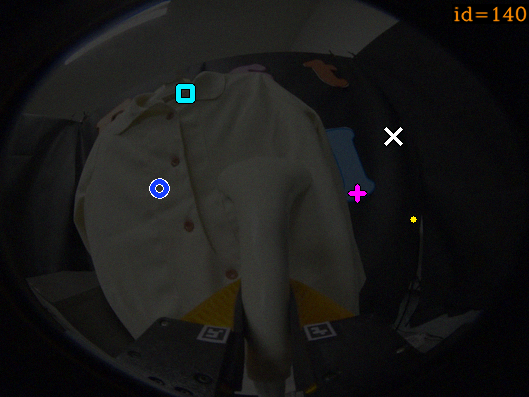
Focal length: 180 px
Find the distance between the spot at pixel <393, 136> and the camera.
Estimated at 0.554 m.
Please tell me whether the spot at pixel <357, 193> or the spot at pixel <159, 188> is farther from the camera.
The spot at pixel <357, 193>, by depth.
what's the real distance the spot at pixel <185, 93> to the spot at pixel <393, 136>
Approximately 0.733 m.
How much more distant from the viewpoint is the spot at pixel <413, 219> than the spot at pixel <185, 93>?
0.309 m, approximately.
